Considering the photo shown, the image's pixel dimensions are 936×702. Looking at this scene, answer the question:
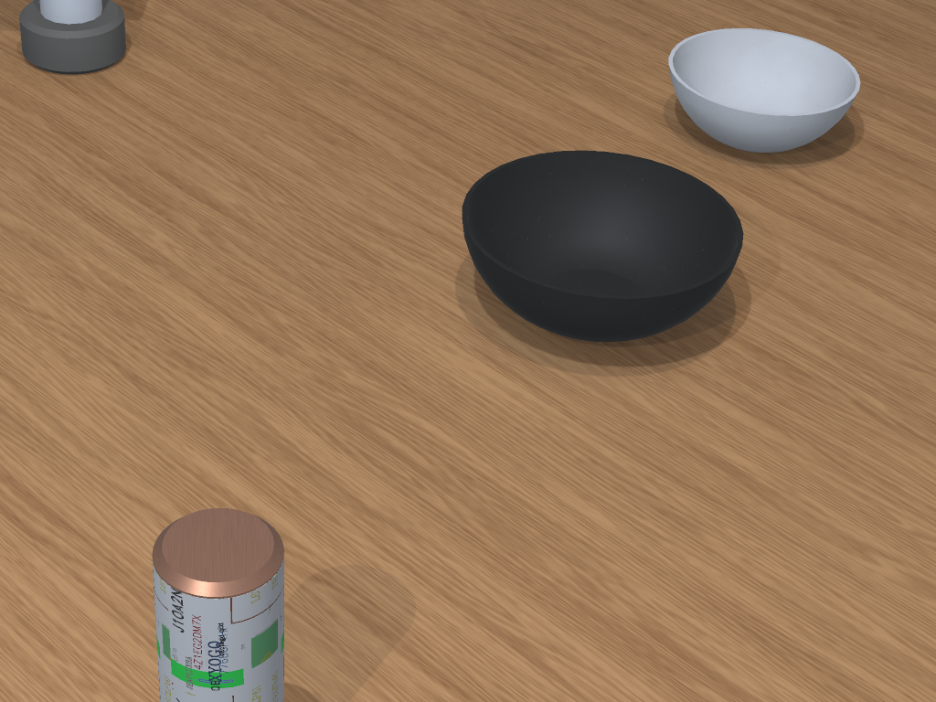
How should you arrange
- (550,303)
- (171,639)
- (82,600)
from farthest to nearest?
(550,303) > (82,600) > (171,639)

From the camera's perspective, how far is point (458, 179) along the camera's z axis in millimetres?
1242

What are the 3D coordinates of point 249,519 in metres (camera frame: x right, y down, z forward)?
(-0.090, 0.069, 0.739)

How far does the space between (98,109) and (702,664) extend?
652 mm

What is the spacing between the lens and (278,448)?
0.991 meters

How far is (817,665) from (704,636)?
0.057 m

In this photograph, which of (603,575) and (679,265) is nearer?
(603,575)

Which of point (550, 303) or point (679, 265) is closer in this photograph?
point (550, 303)

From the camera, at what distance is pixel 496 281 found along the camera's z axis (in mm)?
1053

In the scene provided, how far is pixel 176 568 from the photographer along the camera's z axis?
713 mm

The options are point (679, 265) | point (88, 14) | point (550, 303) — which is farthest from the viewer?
point (88, 14)

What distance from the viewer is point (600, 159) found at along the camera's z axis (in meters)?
1.159

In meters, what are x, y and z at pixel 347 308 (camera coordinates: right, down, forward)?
(-0.074, -0.026, 1.106)

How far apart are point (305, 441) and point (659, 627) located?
0.229m

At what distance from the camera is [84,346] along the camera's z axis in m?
1.057

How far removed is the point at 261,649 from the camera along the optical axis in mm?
735

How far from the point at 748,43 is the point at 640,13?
0.154 metres

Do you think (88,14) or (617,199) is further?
(88,14)

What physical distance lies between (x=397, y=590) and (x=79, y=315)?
0.302 meters

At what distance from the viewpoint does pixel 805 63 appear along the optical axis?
134.4cm

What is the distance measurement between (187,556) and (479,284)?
452mm

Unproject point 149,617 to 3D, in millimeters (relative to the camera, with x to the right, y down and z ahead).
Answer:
(-156, 130, 878)

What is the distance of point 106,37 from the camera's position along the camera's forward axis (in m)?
1.327
